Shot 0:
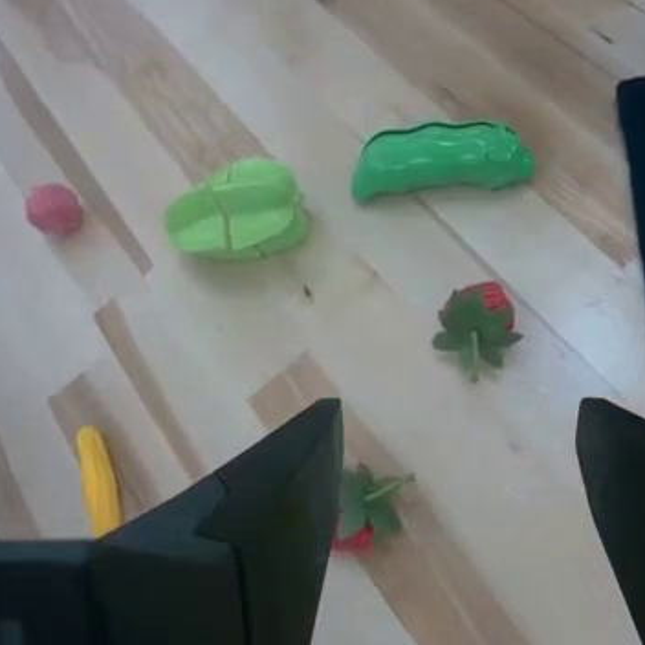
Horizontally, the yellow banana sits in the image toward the left.
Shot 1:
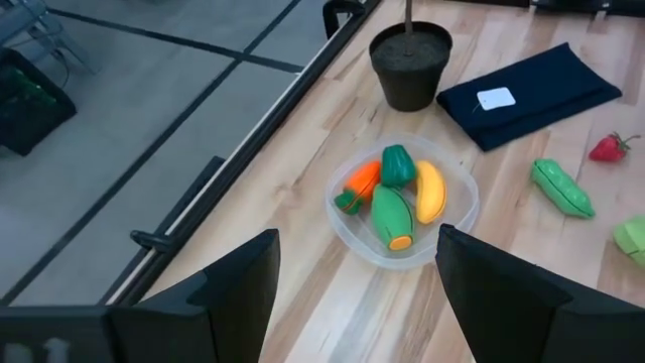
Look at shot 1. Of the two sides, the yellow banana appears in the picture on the right.
